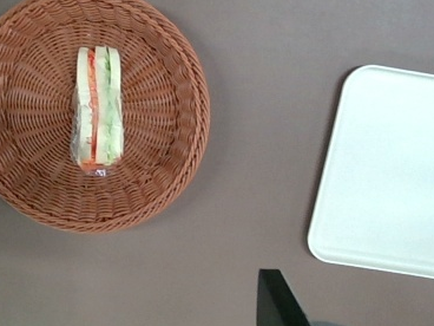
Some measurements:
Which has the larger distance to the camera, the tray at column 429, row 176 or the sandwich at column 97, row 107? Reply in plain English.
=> Looking at the tray at column 429, row 176 and the sandwich at column 97, row 107, the one further back is the tray.
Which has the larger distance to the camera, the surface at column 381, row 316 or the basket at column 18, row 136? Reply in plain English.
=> Looking at the surface at column 381, row 316 and the basket at column 18, row 136, the one further back is the surface at column 381, row 316.
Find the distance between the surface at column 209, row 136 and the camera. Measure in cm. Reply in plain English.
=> From where the picture was taken, the surface at column 209, row 136 is about 59.3 cm away.
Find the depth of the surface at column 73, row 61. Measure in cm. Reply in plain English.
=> Seen from the camera, the surface at column 73, row 61 lies at a depth of 53.5 cm.
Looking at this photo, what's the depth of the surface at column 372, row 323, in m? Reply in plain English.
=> Measured from the camera, the surface at column 372, row 323 is 0.678 m away.
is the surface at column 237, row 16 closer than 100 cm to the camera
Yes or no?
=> yes
